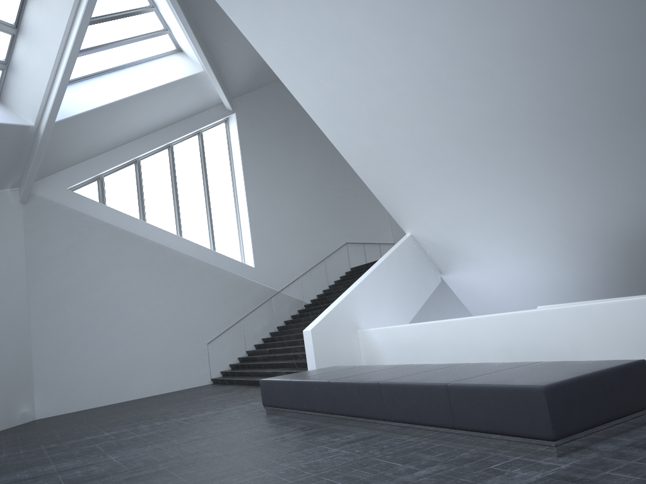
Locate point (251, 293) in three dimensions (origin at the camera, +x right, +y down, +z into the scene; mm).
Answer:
(-2516, 1829, 19661)

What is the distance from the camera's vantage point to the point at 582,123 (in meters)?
9.14

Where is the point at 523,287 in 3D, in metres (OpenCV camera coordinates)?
(5.69, 1.30, 15.85)

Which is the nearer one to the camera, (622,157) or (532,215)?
(622,157)

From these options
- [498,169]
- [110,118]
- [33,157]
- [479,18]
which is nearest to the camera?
[479,18]

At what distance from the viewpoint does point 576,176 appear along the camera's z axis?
10378mm

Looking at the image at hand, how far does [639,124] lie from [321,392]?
6232 mm

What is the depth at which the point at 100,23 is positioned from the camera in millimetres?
14271

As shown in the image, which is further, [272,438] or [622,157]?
[622,157]

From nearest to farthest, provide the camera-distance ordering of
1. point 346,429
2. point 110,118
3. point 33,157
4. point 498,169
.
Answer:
point 346,429
point 498,169
point 33,157
point 110,118

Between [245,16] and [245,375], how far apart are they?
32.3 feet

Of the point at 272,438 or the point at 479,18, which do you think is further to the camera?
the point at 479,18

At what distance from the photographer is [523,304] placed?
55.4 ft

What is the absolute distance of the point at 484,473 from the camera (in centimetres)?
433

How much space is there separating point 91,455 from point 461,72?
27.4 ft

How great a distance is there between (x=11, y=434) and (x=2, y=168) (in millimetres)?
6137

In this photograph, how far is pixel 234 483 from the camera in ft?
16.7

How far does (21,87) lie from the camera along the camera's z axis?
13.0m

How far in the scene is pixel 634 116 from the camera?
8428 millimetres

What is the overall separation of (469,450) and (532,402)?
2.73 feet

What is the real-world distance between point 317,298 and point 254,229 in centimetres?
354

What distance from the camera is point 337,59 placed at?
1147 centimetres

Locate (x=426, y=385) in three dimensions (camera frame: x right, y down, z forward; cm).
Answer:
(107, 148, 575)
